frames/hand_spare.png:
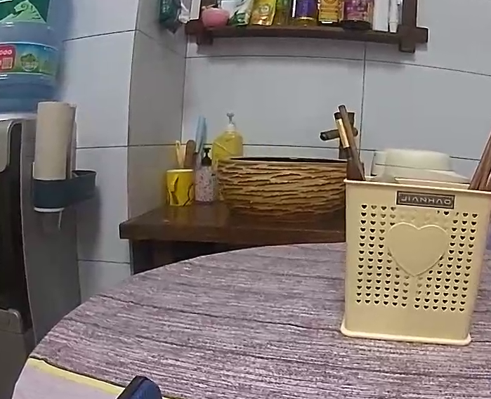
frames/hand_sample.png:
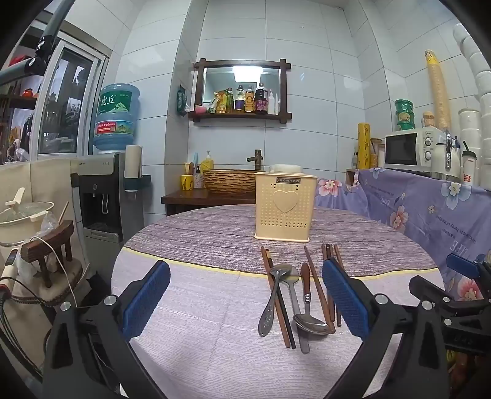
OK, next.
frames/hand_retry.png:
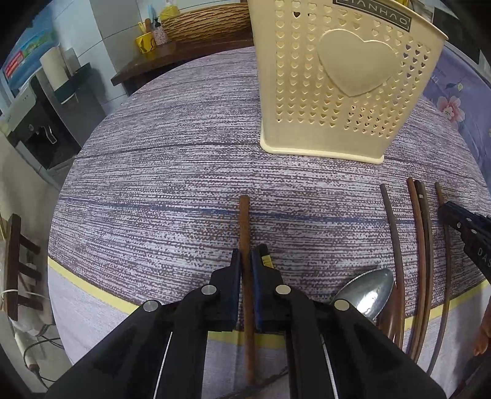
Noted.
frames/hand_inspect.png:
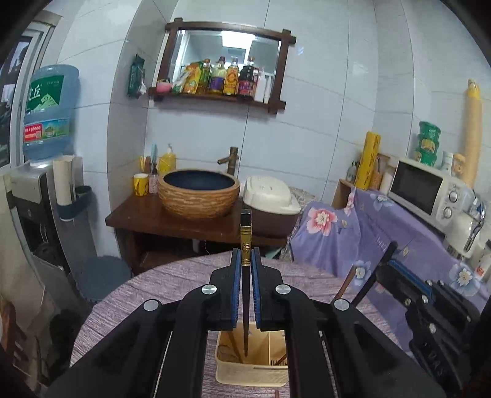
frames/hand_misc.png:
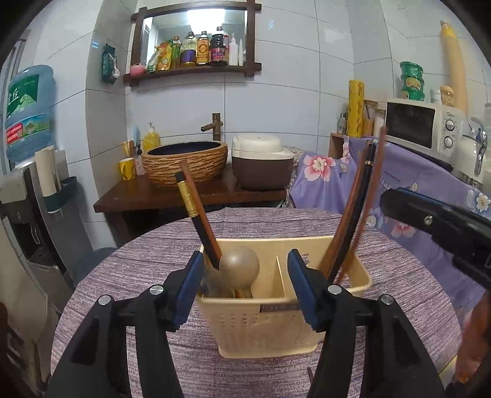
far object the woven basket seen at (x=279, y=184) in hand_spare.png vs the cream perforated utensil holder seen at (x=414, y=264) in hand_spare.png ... woven basket
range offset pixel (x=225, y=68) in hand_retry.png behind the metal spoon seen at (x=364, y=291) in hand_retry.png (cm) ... 19
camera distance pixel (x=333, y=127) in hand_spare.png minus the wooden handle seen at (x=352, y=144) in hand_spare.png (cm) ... 91
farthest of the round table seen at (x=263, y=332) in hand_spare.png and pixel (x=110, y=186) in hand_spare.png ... pixel (x=110, y=186) in hand_spare.png
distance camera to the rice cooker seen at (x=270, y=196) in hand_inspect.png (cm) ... 66
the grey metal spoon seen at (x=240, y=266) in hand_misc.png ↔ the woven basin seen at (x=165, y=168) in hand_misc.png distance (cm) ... 57
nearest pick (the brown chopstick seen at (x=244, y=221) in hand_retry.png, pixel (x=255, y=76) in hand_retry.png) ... brown chopstick seen at (x=244, y=221) in hand_retry.png
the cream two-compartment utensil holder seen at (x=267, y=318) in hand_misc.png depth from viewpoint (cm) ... 13
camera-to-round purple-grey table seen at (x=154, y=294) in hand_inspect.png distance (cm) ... 39
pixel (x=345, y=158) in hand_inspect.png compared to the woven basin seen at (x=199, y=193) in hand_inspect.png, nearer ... woven basin seen at (x=199, y=193) in hand_inspect.png
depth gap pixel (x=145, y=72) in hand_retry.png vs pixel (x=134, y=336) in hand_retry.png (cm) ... 43
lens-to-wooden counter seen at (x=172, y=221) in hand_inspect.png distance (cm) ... 73
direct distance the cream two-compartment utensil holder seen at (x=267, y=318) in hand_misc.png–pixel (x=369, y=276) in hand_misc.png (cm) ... 9
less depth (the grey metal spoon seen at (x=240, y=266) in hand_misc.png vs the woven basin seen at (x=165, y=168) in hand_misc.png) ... grey metal spoon
